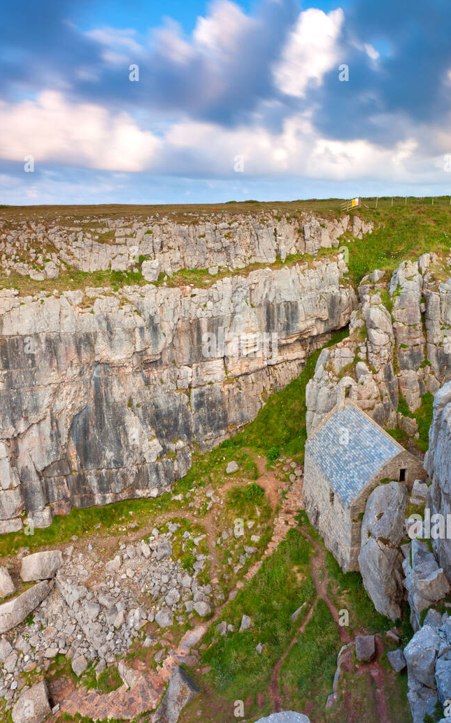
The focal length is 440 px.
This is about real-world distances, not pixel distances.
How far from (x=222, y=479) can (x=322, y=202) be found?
33778 mm

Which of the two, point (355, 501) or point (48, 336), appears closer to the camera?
point (355, 501)

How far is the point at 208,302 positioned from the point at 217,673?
85.1ft

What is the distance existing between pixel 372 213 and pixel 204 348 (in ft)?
79.6

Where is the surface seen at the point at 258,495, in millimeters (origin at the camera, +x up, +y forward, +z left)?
(-10369, 33741, -2554)

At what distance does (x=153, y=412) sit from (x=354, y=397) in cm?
1590

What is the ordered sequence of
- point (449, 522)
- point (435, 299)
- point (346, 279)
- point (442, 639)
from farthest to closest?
point (346, 279)
point (435, 299)
point (449, 522)
point (442, 639)

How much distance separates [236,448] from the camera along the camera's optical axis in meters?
38.0

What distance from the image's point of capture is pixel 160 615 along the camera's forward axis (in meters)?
27.8

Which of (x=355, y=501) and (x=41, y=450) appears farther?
(x=41, y=450)

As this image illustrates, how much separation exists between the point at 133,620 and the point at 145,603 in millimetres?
1273

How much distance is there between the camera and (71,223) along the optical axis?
124ft

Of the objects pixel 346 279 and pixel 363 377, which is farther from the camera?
pixel 346 279

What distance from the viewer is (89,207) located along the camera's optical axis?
1812 inches

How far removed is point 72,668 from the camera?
27.0 metres

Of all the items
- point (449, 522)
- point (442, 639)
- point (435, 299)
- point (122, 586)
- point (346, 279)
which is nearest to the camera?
point (442, 639)

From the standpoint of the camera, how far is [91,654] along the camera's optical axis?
27.2 m

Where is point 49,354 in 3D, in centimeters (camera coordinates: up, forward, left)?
(49, 3356, 1311)

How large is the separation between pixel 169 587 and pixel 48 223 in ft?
96.9

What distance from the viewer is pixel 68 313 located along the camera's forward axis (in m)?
33.9

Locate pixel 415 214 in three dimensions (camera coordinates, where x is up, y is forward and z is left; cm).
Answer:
(1516, 4585, -1971)

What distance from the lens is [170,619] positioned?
27510mm

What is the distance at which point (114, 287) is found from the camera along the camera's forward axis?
1408 inches
